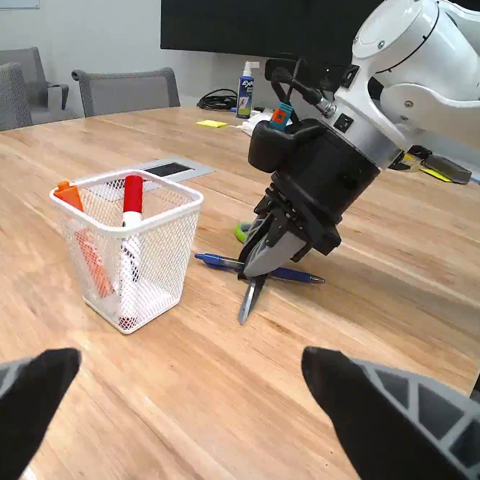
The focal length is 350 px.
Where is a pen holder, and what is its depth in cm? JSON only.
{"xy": [135, 255], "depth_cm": 24.7}
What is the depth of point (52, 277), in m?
0.36
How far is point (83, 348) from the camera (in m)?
0.28
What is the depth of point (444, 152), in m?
0.97
